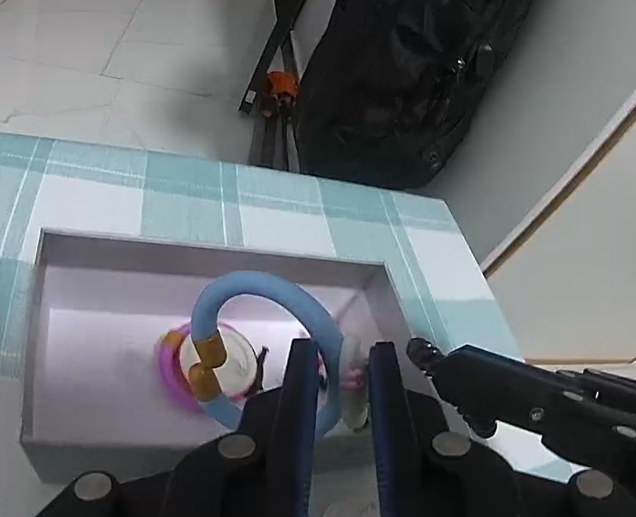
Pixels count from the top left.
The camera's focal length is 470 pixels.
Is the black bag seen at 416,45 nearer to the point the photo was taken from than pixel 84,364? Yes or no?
no
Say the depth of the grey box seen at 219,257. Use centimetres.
about 22.3 centimeters
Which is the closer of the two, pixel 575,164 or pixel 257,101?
pixel 575,164
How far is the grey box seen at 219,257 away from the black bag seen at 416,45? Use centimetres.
about 35.5 centimeters
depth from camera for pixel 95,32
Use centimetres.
about 114.5 centimeters
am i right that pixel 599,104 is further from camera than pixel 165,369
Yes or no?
yes
